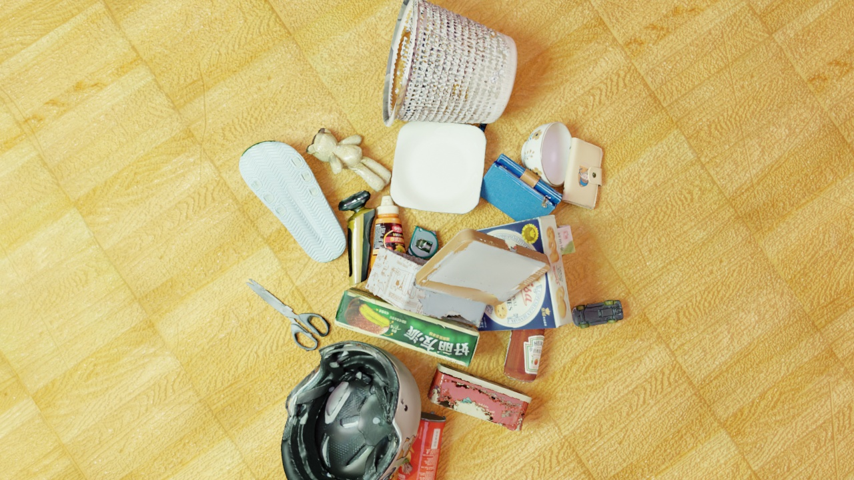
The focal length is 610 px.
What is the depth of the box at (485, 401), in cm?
106.7
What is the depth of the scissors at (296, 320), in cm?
110.8
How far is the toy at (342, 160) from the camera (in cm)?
110.0
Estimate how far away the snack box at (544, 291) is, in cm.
104.2
